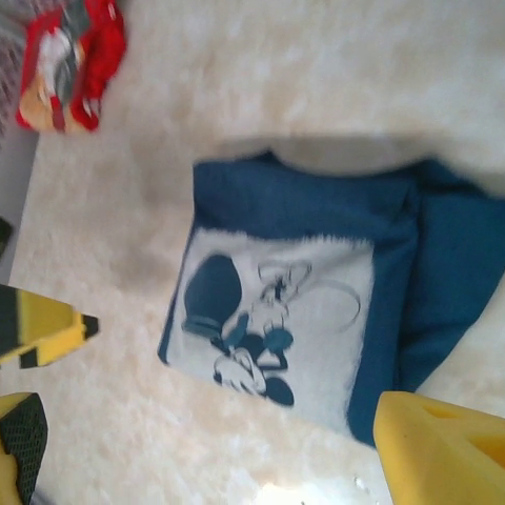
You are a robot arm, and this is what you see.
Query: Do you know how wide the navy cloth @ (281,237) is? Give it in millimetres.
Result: 235 millimetres
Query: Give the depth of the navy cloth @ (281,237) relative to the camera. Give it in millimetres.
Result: 337 millimetres
